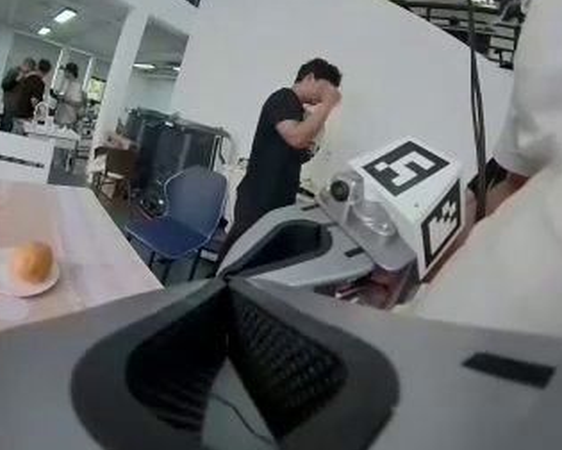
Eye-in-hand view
point (336, 288) depth from viewpoint: 0.19 m
point (338, 115) distance from viewpoint: 2.36 m
range to point (398, 33): 2.00 m
point (288, 225) depth value: 0.22 m
